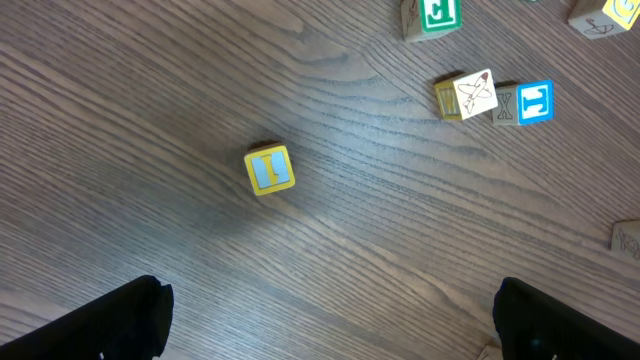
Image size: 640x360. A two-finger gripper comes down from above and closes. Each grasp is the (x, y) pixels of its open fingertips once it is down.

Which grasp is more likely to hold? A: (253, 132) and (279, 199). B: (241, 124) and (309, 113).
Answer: A

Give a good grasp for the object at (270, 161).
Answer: [[237, 174], [302, 155]]

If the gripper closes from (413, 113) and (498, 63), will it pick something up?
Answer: Yes

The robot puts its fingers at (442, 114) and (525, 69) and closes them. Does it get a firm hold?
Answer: No

